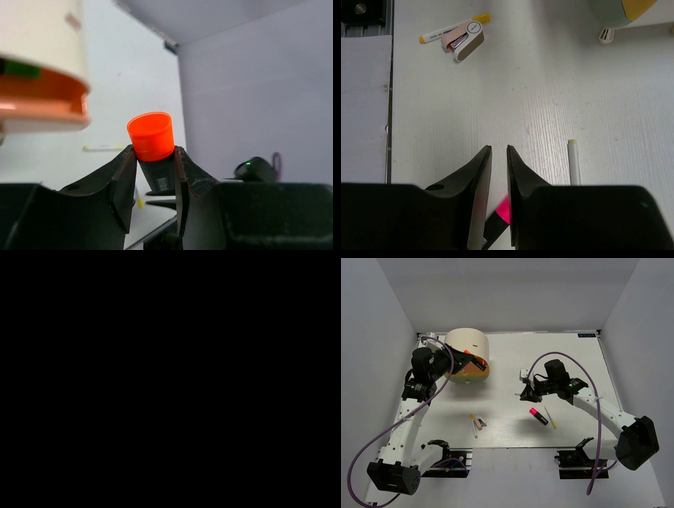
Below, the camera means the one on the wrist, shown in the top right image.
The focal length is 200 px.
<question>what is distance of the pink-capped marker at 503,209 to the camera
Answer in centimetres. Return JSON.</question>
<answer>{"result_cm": 28.0}</answer>
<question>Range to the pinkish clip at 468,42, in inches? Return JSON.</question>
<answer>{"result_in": 12.2}</answer>
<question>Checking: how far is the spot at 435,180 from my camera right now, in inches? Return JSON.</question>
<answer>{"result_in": 11.8}</answer>
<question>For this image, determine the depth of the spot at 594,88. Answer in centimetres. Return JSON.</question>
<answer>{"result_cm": 32.4}</answer>
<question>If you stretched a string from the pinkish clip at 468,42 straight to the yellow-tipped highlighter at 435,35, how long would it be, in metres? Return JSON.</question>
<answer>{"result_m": 0.069}</answer>
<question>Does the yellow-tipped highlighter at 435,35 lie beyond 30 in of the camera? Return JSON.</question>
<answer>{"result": false}</answer>
